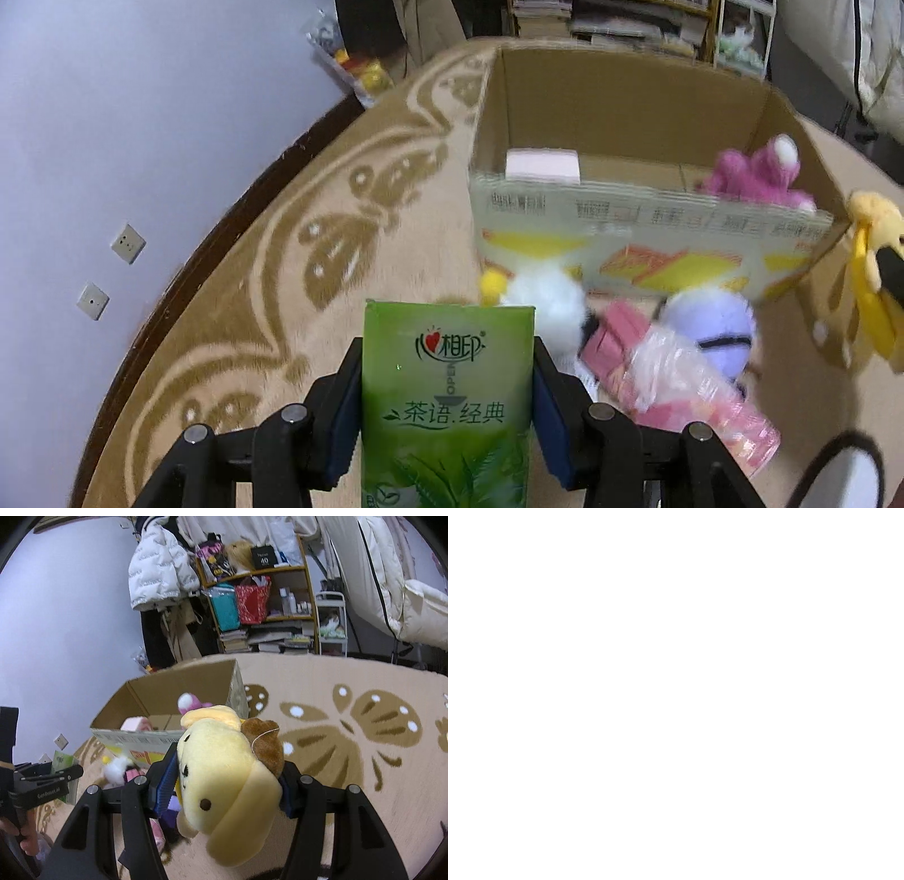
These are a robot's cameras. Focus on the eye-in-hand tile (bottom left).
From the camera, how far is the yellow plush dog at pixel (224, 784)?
Maybe 71 millimetres.
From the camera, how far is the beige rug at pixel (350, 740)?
Maybe 211 millimetres.
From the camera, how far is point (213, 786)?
Maybe 71 millimetres.
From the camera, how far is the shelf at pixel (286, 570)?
Maybe 762 millimetres.
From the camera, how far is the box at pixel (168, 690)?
Maybe 325 millimetres.
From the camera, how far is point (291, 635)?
Maybe 1035 millimetres.
